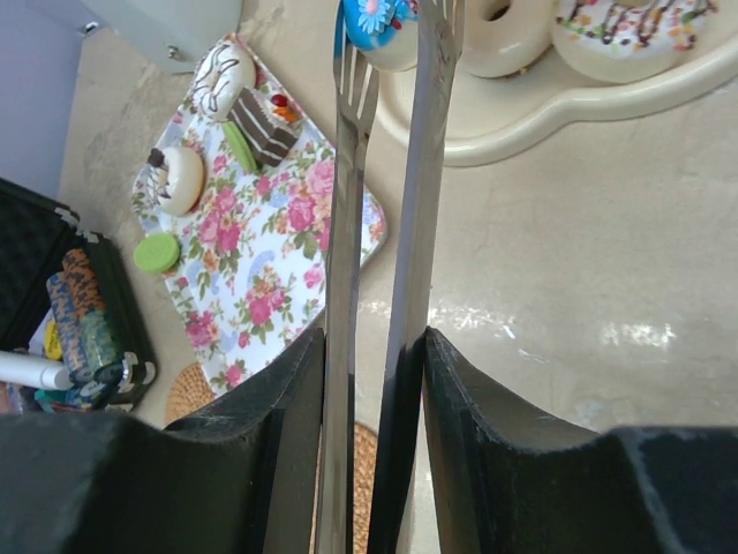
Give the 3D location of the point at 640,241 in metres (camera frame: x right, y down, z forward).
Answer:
(0.131, -0.021, 0.225)

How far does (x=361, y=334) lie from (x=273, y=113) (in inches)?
7.51

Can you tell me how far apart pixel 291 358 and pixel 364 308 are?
204 millimetres

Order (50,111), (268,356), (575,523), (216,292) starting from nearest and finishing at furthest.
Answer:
(575,523) → (268,356) → (216,292) → (50,111)

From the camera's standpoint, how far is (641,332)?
8.64 inches

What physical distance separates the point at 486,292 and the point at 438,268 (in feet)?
0.12

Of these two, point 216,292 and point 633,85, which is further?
point 216,292

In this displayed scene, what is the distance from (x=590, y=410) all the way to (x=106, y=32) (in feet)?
2.50

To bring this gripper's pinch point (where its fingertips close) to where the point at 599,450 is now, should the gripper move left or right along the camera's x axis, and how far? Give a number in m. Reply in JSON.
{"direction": "right", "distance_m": 0.020}

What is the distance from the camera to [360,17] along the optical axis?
19.8 cm

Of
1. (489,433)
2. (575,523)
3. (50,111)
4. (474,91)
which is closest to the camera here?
(575,523)

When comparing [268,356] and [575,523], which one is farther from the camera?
[268,356]

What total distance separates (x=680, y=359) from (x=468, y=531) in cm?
18.4

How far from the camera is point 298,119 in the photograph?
37.2 centimetres

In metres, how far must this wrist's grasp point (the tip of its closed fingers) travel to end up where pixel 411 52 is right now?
0.13

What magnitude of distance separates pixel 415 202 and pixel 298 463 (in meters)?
0.08

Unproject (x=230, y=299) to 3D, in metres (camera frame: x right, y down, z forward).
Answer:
(-0.129, 0.014, 0.396)

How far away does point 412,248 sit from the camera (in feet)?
0.44

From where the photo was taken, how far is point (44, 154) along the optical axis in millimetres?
697

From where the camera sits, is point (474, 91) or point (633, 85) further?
point (474, 91)

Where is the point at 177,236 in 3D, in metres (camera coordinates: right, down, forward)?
(-0.203, -0.048, 0.456)

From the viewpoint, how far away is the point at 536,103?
0.832 feet

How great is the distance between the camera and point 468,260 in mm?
276

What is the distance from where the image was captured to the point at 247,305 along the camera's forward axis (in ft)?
1.25

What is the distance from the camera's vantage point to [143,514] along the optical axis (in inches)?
1.57

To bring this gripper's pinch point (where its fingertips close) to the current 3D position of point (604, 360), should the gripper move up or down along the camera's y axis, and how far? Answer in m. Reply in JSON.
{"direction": "down", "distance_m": 0.021}

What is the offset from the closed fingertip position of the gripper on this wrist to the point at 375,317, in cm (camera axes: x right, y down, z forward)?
(0.0, 0.5, 16.1)
